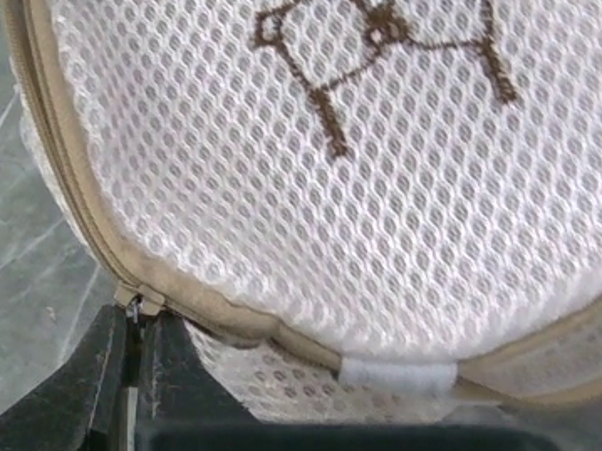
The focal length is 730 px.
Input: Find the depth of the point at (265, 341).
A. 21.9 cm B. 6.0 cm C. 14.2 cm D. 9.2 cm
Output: C
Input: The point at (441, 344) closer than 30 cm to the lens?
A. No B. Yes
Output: B
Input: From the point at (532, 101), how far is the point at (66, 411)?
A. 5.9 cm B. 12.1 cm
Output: B
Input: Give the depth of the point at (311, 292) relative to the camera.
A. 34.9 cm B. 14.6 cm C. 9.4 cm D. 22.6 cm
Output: B
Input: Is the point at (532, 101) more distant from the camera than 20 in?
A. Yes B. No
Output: B
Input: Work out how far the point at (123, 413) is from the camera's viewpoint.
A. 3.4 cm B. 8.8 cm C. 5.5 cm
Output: B
